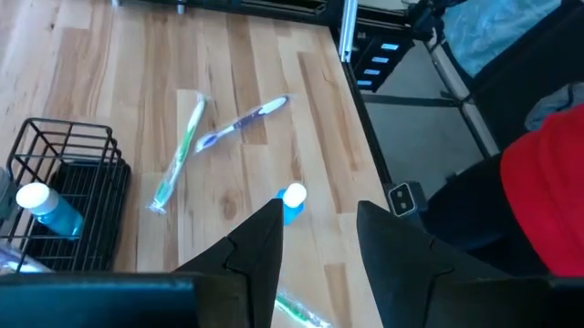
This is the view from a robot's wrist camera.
I need the approach-axis distance from the fingertips to the plastic-wrapped toothbrush located at (165, 189).
A: 6 cm
B: 24 cm
C: 15 cm
D: 9 cm
B
Must the end effector translate rightward to align with the plastic-wrapped toothbrush located at (165, 189)?
A: Yes
B: No
B
How far does the small blue bottle located at (39, 199) sit to either side of the jaws?
A: 22 cm left
B: 22 cm right
A
Measured only along the gripper's pointing direction, how far away from the fingertips is the small blue bottle located at (39, 199)?
A: 58 cm
B: 12 cm
C: 125 cm
D: 27 cm
B
